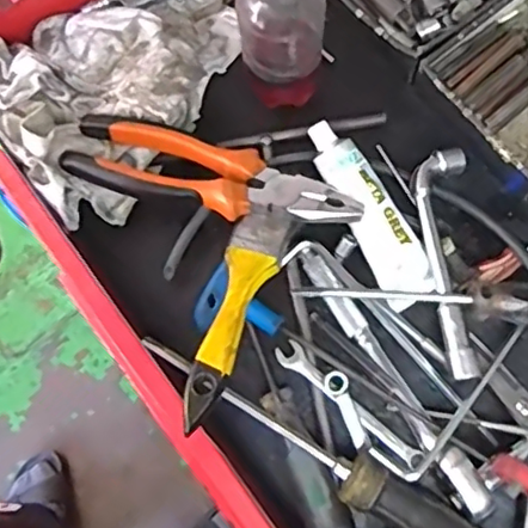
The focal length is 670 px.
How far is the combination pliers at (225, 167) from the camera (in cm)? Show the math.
Edges: (72, 150), (353, 221)
Actual size across the line of sight ≈ 19.0 cm
Size in pixels = √((353 − 72)² + (221 − 150)²) = 290 px
Distance from the camera = focal length × actual size / size in pixels = 670 × 19.0 / 290 = 43.9 cm
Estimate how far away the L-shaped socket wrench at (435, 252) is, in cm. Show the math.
Edges: (438, 152), (454, 379)
Actual size across the line of sight ≈ 15.2 cm
Size in pixels = √((454 − 438)² + (379 − 152)²) = 228 px
Distance from the camera = focal length × actual size / size in pixels = 670 × 15.2 / 228 = 44.7 cm
